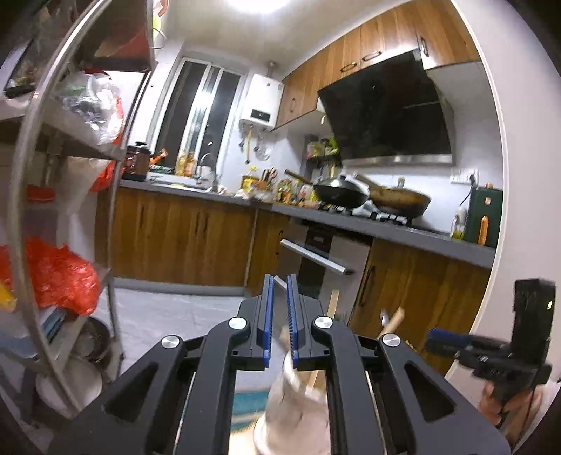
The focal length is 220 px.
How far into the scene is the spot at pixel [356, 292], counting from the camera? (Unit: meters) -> 0.706
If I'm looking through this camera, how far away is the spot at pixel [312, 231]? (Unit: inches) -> 38.9
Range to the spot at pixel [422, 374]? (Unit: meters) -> 0.046
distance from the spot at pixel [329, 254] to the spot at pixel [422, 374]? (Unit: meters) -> 0.838
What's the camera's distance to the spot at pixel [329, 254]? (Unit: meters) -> 0.867
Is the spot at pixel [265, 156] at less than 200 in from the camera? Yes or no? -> yes
